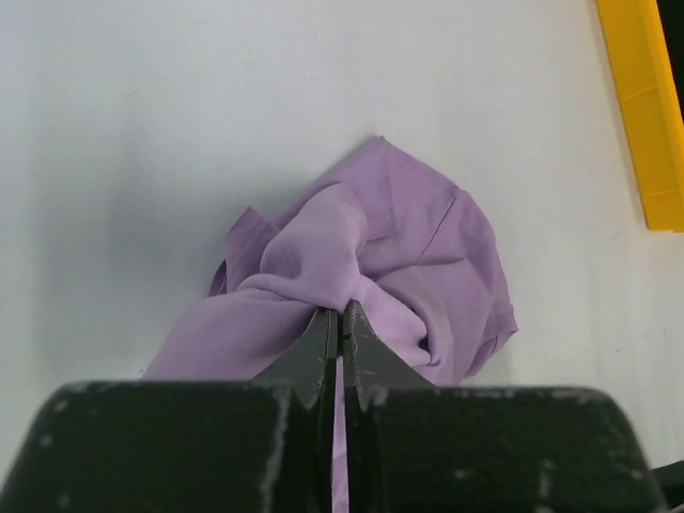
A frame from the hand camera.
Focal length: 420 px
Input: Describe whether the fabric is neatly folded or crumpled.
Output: The fabric is crumpled and bunched up.
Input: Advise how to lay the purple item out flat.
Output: Grip it by a corner or edge, lift it gently so it hangs loose, then lower it and spread it across the surface.
Input: Where along the depth axis is point (543, 352), counting from the camera? Answer in centimetres. No need to be exact. Digits only.
Output: 43
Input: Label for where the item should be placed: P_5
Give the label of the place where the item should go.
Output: The item should go to P_5.
Input: Check if the cloth at pixel (394, 246) is closer to camera than point (109, 214). (yes/no)
Output: No.
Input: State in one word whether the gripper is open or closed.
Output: Closed
